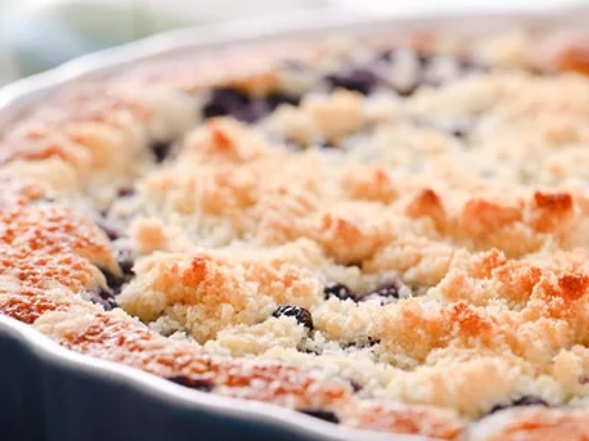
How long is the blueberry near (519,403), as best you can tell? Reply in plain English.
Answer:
Along its longest axis, the blueberry near (519,403) measures 1.1 cm.
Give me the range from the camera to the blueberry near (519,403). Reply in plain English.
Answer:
The blueberry near (519,403) has a depth from the camera of 38.9 cm.
